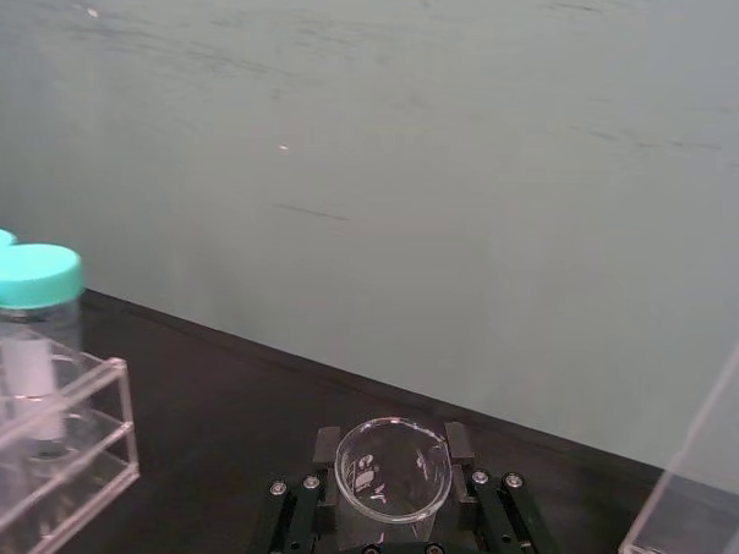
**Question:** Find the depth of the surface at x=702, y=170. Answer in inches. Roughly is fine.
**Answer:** 21

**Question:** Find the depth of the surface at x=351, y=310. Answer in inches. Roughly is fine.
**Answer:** 31

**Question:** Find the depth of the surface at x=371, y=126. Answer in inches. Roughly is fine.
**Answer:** 25

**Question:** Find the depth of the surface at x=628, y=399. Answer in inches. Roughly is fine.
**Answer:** 28

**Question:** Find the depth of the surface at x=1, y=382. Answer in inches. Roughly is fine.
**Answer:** 7

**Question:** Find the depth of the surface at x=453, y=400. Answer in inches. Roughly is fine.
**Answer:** 32

